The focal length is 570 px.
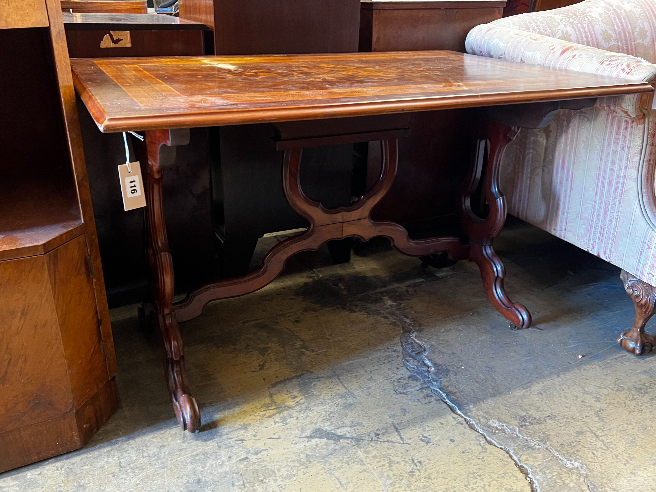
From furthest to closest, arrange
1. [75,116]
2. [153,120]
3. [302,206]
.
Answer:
1. [302,206]
2. [75,116]
3. [153,120]

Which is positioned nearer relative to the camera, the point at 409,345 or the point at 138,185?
the point at 138,185

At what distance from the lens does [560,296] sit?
219 centimetres

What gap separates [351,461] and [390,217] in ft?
4.03

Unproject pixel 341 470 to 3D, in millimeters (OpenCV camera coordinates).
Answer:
(32, 541, 1380)

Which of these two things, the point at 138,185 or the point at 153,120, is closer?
the point at 153,120

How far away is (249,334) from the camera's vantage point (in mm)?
1897

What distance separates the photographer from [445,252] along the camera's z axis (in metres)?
2.23

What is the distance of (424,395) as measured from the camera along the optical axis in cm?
164

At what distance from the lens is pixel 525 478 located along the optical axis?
1370 millimetres

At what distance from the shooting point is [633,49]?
2.32 m

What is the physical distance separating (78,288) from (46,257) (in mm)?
136

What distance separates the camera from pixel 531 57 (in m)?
1.89

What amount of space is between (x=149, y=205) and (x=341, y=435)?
0.77m

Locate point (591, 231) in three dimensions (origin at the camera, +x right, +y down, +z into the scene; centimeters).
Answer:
(89, -5, 193)

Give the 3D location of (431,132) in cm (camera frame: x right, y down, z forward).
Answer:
(42, -46, 231)

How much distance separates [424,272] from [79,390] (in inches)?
55.2

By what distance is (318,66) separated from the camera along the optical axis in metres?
1.68

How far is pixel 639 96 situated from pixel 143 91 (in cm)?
135

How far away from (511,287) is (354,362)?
823mm

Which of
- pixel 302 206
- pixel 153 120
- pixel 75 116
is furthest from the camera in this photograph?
pixel 302 206

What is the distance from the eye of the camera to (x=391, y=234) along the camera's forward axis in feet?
6.37
